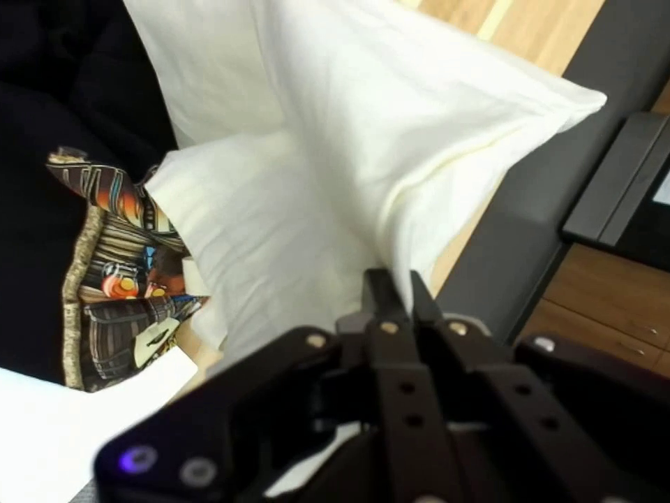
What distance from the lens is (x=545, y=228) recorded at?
2567 millimetres

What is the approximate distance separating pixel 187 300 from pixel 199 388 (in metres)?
0.355

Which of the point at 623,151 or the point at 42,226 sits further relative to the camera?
the point at 623,151

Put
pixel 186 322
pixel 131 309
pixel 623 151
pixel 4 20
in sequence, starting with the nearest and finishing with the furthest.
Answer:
1. pixel 4 20
2. pixel 131 309
3. pixel 186 322
4. pixel 623 151

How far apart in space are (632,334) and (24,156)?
8.301 feet

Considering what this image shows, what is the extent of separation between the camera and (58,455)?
0.445 meters

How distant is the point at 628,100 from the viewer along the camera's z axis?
103.92 inches

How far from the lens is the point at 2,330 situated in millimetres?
372

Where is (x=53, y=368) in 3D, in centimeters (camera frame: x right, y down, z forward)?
(-22.6, 9.4, 39.9)

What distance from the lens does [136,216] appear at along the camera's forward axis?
0.326 m

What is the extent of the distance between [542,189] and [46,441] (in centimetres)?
241.4

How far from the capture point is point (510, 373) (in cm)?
10.3

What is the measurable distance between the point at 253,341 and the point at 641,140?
2.957 m

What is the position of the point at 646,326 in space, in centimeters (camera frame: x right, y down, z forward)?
(133.7, 32.3, 228.8)

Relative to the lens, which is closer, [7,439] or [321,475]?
[321,475]

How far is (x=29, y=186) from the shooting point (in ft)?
1.157

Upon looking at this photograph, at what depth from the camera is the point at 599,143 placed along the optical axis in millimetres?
2654

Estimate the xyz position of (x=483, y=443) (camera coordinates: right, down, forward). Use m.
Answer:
(0.026, 0.034, 0.092)

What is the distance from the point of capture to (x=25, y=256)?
0.360m

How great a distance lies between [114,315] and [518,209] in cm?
225.1

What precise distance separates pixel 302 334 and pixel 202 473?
0.042m

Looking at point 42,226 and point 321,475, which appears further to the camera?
point 42,226

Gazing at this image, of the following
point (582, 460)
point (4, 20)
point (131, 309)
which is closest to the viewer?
point (582, 460)
